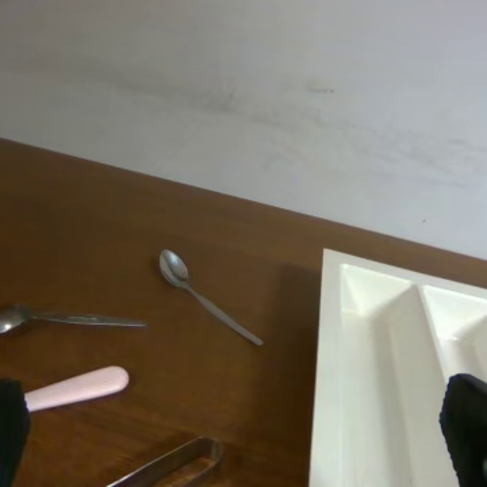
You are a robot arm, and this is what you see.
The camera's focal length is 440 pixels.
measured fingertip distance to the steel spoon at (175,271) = 35.1 centimeters
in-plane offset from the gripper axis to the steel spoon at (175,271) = left: 6.3 centimeters, down: 14.5 centimeters
